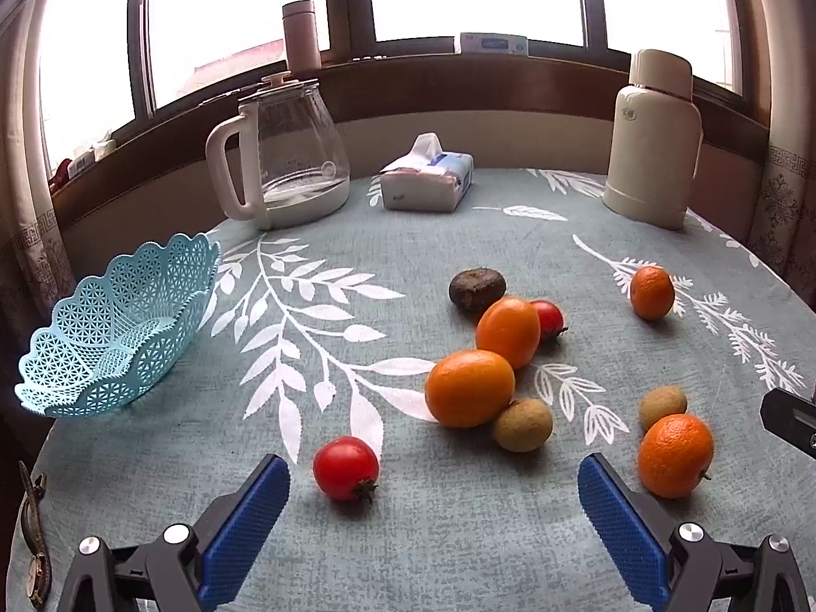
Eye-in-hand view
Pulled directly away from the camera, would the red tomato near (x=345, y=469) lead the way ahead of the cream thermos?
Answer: No.
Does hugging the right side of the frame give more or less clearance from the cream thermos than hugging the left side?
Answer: Less.
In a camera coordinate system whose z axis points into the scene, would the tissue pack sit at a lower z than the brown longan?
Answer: No.
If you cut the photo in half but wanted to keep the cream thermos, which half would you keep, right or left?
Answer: Right.
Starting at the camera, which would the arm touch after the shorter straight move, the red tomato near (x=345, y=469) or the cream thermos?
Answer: The red tomato.
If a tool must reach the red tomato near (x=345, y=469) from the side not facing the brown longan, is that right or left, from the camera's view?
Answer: Left.
